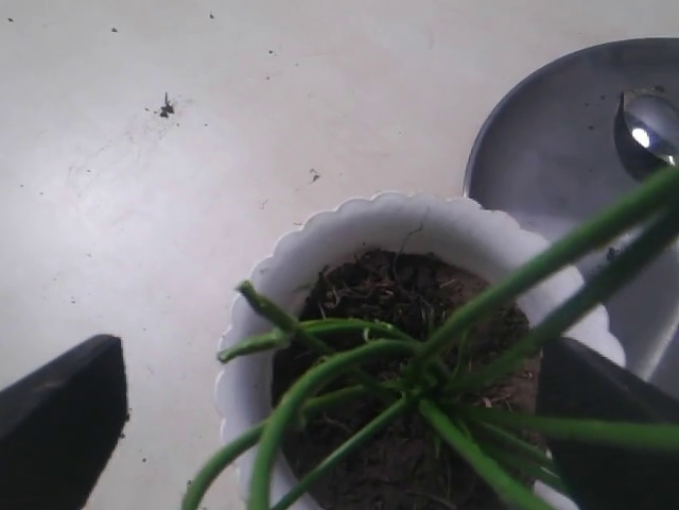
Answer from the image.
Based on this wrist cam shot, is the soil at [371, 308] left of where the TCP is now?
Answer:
No.
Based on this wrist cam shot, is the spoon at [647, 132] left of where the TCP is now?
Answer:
No.
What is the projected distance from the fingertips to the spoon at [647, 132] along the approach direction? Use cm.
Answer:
Around 18.7 centimetres to go.
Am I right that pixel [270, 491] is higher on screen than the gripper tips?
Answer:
No.
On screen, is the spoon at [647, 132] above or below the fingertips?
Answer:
In the photo, the spoon at [647, 132] is above the fingertips.
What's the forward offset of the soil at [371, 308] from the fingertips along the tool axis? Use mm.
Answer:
About 62 millimetres along the axis.
